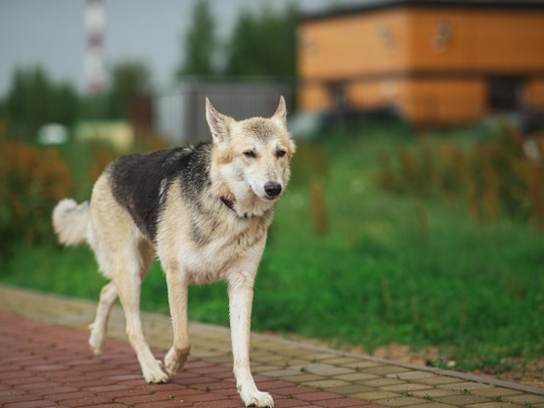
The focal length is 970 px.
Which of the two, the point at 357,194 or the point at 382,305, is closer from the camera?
the point at 382,305

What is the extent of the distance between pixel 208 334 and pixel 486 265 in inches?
161

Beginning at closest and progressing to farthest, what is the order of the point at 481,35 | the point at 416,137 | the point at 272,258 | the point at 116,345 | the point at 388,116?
1. the point at 116,345
2. the point at 272,258
3. the point at 416,137
4. the point at 388,116
5. the point at 481,35

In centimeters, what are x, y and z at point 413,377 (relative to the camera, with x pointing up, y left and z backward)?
(-125, -102, -702)

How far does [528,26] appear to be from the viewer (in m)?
41.1

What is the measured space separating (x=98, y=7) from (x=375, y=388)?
76.5m

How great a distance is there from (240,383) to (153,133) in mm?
15826

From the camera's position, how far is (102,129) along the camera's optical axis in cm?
2565

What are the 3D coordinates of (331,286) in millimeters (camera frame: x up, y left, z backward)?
(-904, -651, -10721)

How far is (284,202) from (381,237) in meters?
5.18

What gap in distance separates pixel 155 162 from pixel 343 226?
895 cm

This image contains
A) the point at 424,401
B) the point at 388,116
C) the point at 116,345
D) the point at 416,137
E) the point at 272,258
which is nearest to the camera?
the point at 424,401

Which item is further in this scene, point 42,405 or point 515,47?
point 515,47

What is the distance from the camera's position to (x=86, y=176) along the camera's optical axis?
15176mm

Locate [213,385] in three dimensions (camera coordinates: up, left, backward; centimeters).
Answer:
(-128, 41, -684)

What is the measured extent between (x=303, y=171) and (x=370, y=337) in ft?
42.3

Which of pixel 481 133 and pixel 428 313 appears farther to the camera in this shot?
pixel 481 133

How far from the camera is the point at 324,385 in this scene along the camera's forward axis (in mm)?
6814

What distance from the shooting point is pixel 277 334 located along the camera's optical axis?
9.20 metres

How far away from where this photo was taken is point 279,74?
2618 inches

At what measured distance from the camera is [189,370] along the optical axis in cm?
741

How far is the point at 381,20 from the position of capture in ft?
133

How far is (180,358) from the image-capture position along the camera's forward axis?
22.5 ft
